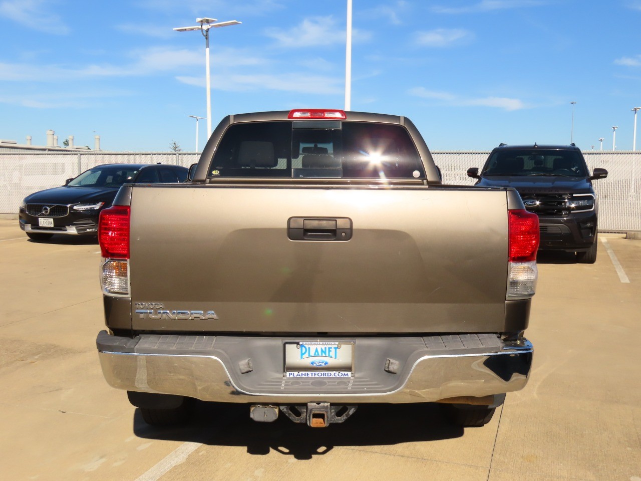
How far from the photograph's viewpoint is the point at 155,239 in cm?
302

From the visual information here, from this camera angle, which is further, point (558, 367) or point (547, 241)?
point (547, 241)

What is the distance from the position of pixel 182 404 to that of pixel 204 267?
1.05m

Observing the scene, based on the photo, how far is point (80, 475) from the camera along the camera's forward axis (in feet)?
11.1

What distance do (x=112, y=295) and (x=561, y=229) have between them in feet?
28.7

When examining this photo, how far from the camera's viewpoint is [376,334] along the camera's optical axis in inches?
121

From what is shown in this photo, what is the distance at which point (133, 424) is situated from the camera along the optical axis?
13.2 feet

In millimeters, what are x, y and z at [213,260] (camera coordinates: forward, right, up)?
(3021, -507, -93)

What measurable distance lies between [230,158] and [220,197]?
1606 millimetres

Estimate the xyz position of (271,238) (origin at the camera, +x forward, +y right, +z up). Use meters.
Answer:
(3.01, -0.23, 0.01)

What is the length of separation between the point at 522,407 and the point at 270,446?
177 centimetres

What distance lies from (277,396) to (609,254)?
10973 millimetres

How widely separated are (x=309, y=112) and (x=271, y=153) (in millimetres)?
406

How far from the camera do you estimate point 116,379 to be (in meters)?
3.05

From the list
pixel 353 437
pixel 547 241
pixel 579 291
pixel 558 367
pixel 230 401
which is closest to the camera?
pixel 230 401

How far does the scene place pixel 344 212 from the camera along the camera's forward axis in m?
3.01

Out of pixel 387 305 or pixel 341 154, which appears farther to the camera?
pixel 341 154

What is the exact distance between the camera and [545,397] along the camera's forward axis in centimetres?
454

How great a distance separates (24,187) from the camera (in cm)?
2105

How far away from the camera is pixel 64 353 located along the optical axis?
557 cm

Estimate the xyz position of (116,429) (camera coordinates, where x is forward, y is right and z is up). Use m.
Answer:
(3.97, -1.27, -1.17)

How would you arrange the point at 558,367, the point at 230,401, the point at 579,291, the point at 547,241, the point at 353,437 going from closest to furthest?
the point at 230,401, the point at 353,437, the point at 558,367, the point at 579,291, the point at 547,241
